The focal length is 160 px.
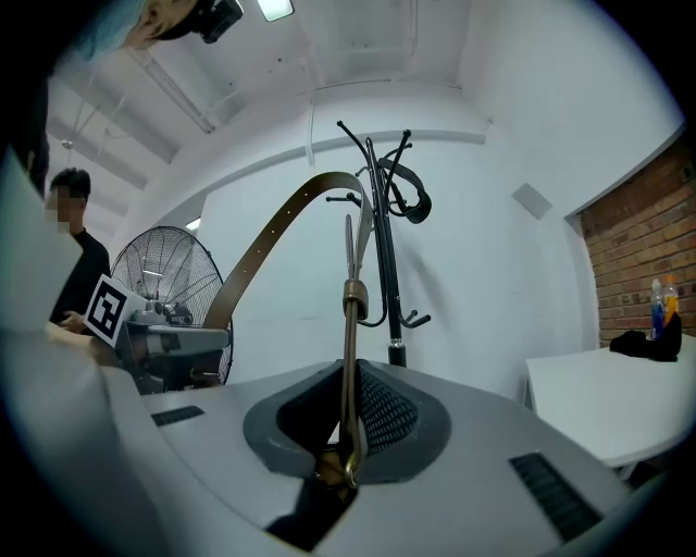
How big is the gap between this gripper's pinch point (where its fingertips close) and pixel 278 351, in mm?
805

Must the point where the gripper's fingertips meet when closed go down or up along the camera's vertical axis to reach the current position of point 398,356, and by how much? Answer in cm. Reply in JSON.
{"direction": "down", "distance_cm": 15.8}

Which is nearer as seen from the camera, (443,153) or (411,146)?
(411,146)

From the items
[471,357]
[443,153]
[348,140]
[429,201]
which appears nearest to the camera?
[429,201]

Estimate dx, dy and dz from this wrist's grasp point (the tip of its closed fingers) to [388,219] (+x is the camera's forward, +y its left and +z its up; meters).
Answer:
(0.362, -0.119, 0.231)

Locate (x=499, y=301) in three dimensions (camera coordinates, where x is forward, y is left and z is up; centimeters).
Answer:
(62.5, -71.1, -11.1)

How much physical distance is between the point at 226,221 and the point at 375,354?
127.2 cm

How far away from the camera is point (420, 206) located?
46.7cm

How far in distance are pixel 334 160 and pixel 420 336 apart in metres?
1.109

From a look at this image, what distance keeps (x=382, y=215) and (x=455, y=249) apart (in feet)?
1.543

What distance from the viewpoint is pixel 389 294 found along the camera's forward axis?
1.457ft

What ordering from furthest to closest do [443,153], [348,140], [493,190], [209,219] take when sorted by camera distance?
[209,219], [348,140], [443,153], [493,190]

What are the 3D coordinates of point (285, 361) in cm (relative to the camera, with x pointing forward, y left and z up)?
(73.8, 33.0, -41.6)

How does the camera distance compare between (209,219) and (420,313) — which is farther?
(209,219)

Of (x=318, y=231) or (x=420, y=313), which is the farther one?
(x=318, y=231)

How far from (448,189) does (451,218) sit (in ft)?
0.601

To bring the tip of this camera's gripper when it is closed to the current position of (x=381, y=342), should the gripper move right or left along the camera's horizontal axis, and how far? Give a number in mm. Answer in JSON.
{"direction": "right", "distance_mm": 137}

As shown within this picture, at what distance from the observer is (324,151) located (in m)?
0.933

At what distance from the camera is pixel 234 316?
830mm

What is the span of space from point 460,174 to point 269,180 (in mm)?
1226

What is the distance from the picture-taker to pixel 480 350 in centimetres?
60.5

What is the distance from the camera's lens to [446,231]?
725 millimetres

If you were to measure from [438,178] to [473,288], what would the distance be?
62.7 cm

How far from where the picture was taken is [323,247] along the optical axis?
2.645ft

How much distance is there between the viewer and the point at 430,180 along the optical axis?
785mm

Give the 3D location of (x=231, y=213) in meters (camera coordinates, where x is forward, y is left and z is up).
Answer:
(0.973, 0.859, 0.464)

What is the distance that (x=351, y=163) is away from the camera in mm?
880
